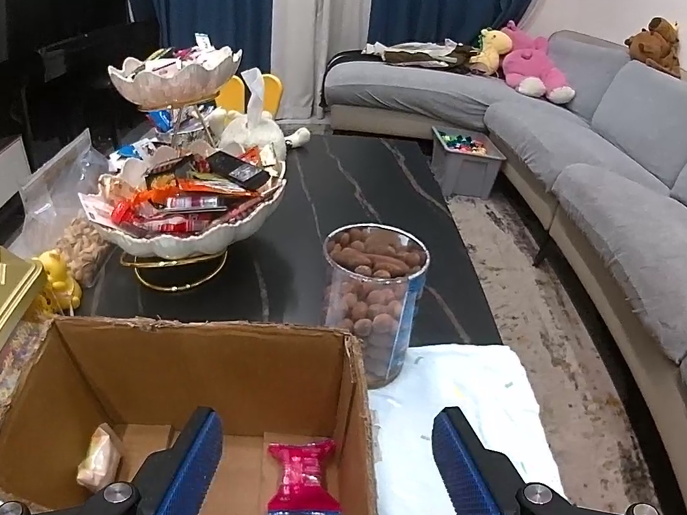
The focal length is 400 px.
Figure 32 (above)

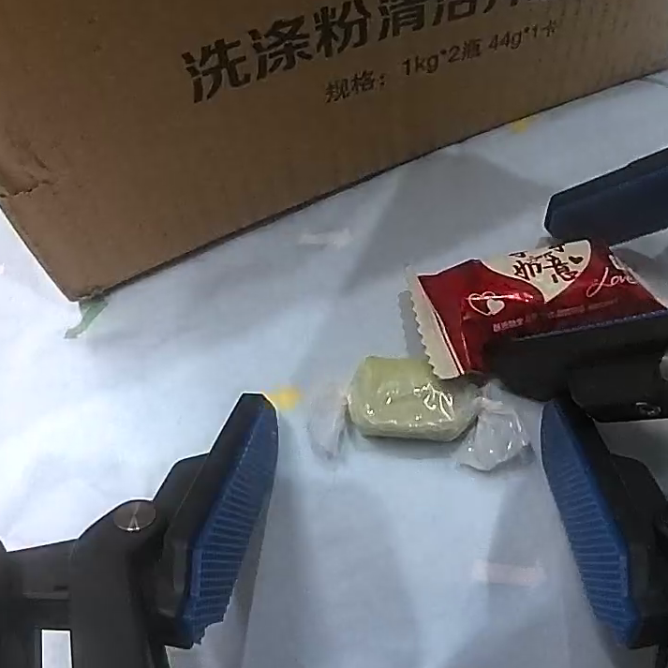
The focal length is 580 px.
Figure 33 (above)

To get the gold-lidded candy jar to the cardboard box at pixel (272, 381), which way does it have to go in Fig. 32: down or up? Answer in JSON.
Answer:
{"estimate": "down"}
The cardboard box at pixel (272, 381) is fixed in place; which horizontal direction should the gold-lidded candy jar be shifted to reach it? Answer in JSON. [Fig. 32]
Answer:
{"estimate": "left"}
